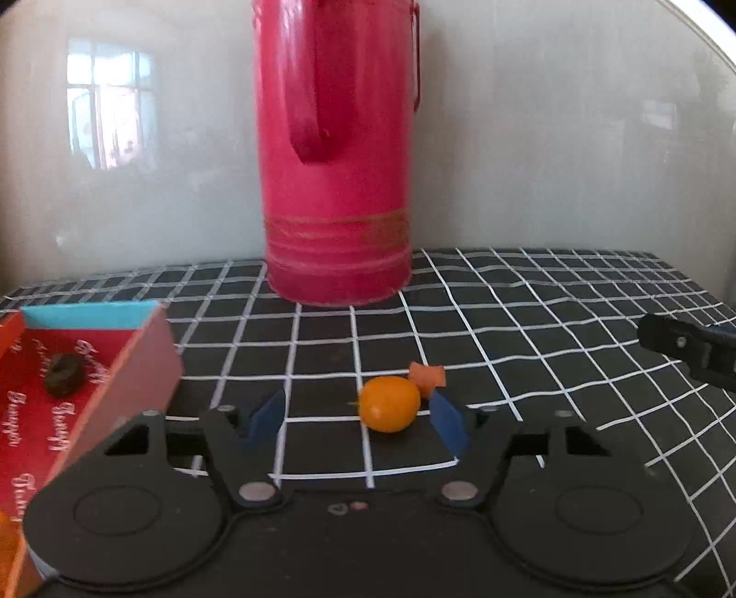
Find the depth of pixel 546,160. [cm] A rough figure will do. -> 39 cm.
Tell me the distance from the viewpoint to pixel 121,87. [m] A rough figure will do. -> 0.29 m.
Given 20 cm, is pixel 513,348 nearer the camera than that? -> No.
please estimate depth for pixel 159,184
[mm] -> 365 mm.
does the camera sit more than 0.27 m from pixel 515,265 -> Yes.
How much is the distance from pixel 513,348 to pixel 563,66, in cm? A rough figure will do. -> 42 cm.
